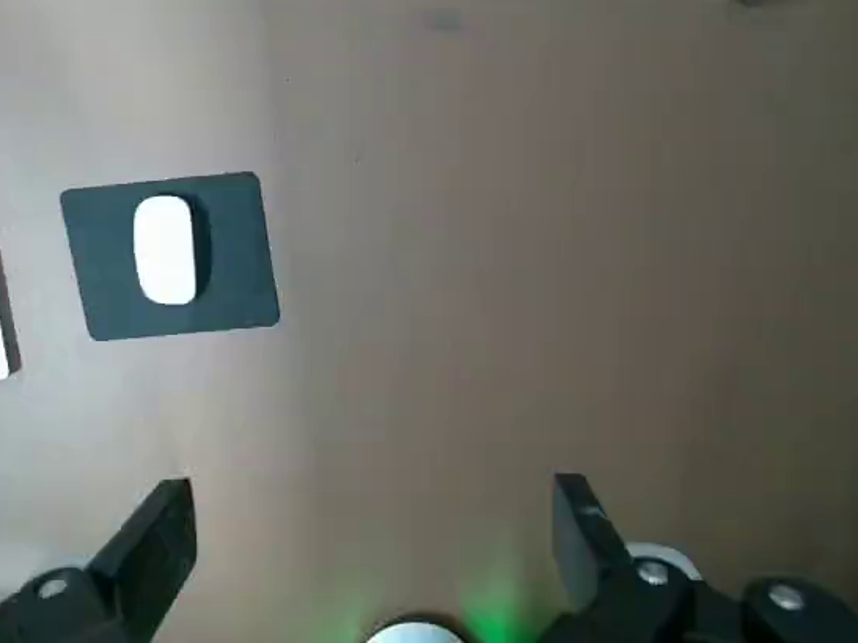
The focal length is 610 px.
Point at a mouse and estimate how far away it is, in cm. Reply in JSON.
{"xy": [164, 219], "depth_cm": 61.1}
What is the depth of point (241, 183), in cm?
62.0
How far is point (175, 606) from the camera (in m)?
0.73
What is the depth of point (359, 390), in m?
0.67
